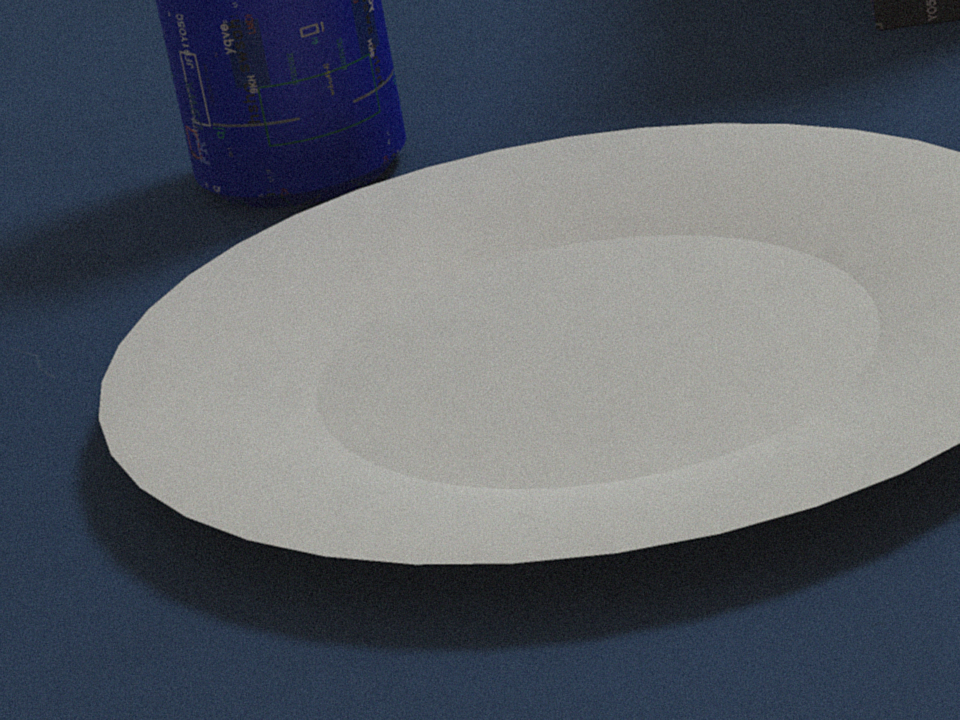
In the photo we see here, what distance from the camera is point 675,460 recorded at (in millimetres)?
554

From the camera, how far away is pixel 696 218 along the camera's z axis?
665 mm

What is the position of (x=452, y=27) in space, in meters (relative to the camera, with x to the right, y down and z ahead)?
(-0.009, -0.108, 0.857)

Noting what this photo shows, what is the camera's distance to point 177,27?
71.7cm

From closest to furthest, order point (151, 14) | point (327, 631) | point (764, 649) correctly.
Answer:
point (764, 649)
point (327, 631)
point (151, 14)

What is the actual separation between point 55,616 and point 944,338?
19.8 centimetres

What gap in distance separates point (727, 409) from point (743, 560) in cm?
5.9

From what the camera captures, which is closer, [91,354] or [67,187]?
[91,354]

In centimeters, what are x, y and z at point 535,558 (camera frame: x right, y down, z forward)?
(1.1, 3.8, 50.5)

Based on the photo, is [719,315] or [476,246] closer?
[719,315]

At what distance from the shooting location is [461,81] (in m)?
0.807

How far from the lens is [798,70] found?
768 mm

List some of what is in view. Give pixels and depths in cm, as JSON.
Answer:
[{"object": "plate", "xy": [560, 348], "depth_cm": 61.3}]

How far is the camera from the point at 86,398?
0.640 m

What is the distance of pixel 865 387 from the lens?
22.28 inches

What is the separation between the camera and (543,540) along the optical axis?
1.682 ft

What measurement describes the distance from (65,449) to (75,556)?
0.054 m

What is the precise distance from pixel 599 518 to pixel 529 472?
1.67 inches
